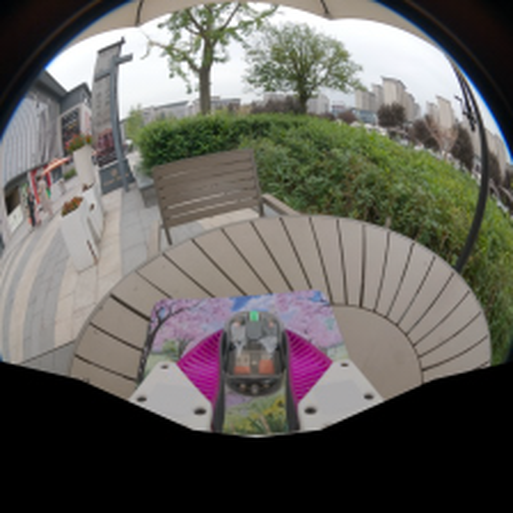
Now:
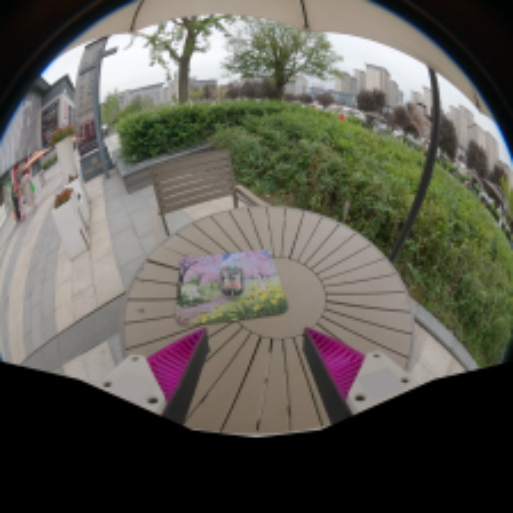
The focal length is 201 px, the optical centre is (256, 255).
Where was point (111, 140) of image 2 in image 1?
[134, 155]
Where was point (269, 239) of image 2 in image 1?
[320, 269]
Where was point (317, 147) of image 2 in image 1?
[350, 157]
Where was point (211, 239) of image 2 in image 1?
[217, 266]
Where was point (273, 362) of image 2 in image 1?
out of view
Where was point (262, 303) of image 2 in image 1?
hidden
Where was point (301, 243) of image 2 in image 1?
[373, 276]
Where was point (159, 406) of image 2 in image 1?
on the gripper
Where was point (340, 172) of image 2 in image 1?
[378, 184]
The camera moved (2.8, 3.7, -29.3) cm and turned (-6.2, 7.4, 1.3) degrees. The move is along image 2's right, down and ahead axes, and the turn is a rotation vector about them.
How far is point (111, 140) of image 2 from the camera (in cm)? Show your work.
In image 1: (134, 155)
Lens distortion: too large to triangulate
Estimated depth ≈ 386.2 cm
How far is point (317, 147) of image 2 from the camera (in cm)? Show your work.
In image 1: (350, 157)
Lens distortion: too large to triangulate
Estimated depth ≈ 195.5 cm
